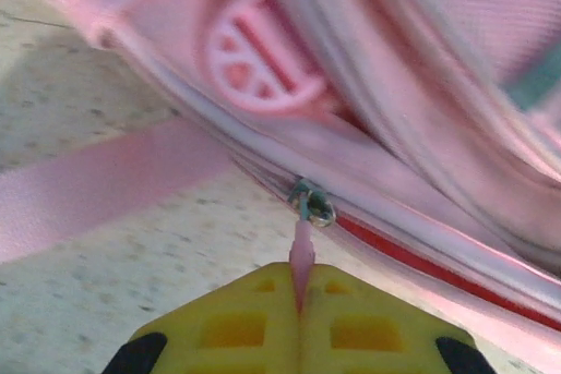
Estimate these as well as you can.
[request] Grasp planning: width of the pink buckle? Answer in a sentence.
[reply] My estimate is 2.4 centimeters.
[request] Please report the distance between the lens and the pink strap at (6, 217). Tell me briefly.
[reply] Roughly 11.6 centimeters from the viewpoint.
